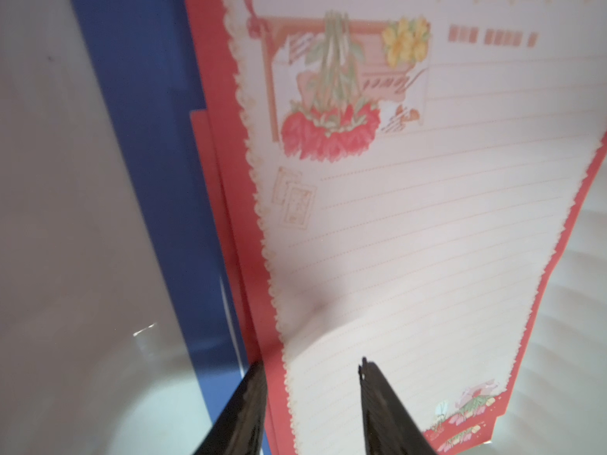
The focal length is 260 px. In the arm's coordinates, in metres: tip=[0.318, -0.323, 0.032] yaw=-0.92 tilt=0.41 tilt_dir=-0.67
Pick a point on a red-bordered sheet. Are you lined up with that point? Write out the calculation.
Red-bordered sheet: at (415, 129)
Where the gripper would land: (298, 348)
Gap right in the image ≈ 0.039 m
Gap up in the image ≈ 0.079 m
Image right, in the arm's axes = (cos(yaw), sin(yaw)) = (cos(-0.92), sin(-0.92)) = (0.606, -0.796)
Image up, in the arm's axes = (-sin(yaw), cos(yaw)) = (0.796, 0.606)
Move = gap right * image right + gap up * image up = 0.039 * (0.606, -0.796) + 0.079 * (0.796, 0.606) = (0.087, 0.017) m
New position = tip + move = (0.318, -0.323) + (0.087, 0.017) = (0.405, -0.306) m
Length of the move = sqrt(0.087^2 + 0.017^2) = 0.089 m
Lined up (within 0.02 m)? 0.089 >= 0.02, so no
